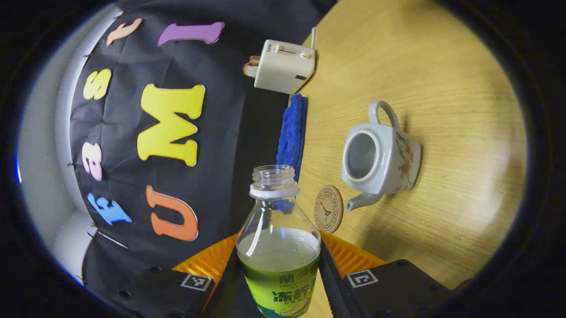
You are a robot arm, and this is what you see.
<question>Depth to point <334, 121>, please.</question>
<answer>27.9 centimeters</answer>
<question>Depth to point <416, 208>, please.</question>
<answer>10.1 centimeters</answer>
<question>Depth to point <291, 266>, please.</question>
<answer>8.3 centimeters</answer>
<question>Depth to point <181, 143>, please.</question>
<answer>55.0 centimeters</answer>
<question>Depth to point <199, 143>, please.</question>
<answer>56.3 centimeters</answer>
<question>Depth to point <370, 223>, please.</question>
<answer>15.0 centimeters</answer>
